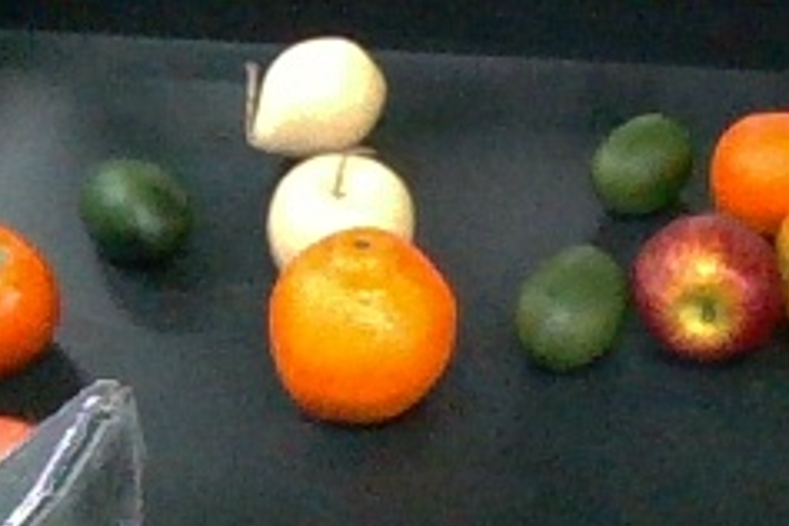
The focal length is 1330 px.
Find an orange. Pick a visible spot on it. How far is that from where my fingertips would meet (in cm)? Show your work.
Where the fingertips would meet: pixel (663, 436), depth ≈ 10.0 cm
Orange: pixel (364, 314), depth ≈ 66.8 cm
Ahead = object depth - fingertip depth = 66.8 - 10.0 = 56.8 cm
Right of the fingertips ≈ -10.6 cm
Down from the fingertips ≈ 6.6 cm
Distance = √(ahead² + right² + down²) = √(56.8² + (-10.6)² + 6.6²) = 58.2 cm
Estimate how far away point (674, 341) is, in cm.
73.5
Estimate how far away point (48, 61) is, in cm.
103.7
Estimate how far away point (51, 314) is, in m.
0.726
